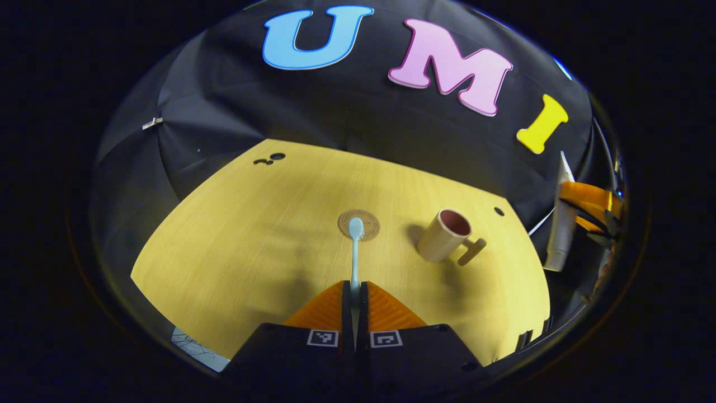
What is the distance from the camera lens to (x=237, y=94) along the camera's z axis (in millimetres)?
421

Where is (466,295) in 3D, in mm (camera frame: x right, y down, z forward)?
(216, 200, 262)

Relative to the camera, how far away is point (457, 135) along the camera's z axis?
472mm

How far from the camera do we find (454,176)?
2.008ft

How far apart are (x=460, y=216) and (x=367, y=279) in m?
0.221

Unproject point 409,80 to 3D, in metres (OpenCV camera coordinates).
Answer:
(0.145, -0.392, 0.362)

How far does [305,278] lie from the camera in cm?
26.7

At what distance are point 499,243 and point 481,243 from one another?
0.261 meters

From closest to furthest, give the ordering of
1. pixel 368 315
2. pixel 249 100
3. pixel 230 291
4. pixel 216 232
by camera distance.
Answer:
pixel 368 315 → pixel 230 291 → pixel 216 232 → pixel 249 100

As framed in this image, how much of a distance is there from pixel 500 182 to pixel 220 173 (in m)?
1.019

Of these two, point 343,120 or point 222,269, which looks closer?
point 222,269

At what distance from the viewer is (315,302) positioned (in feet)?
0.334

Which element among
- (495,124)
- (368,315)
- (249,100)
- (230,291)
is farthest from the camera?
(249,100)

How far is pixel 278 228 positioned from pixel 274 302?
0.550 ft

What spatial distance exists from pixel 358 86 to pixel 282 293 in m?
0.588

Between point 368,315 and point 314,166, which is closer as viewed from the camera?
point 368,315

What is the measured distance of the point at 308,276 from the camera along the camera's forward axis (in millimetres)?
270

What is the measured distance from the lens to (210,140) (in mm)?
489

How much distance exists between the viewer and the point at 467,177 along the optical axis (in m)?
0.592

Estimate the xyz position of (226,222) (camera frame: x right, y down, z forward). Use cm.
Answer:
(-28.1, 4.0, 31.2)

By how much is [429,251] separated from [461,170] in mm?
445

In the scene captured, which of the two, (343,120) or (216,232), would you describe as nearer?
(216,232)

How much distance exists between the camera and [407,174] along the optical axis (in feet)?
1.938
